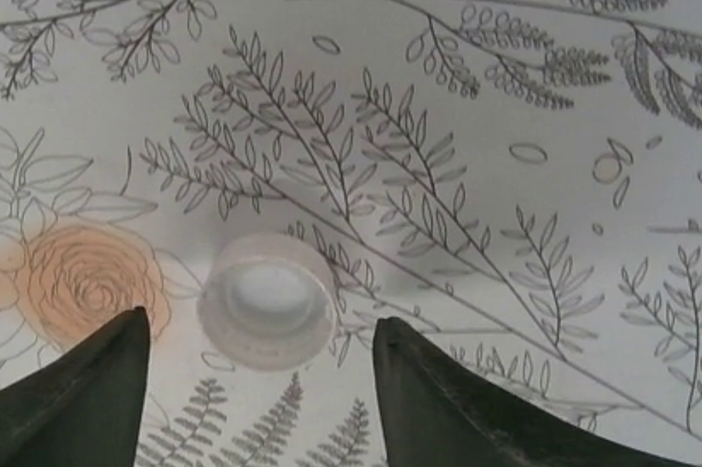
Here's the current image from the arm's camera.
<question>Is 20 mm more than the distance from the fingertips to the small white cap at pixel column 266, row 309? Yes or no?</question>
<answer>Yes.</answer>
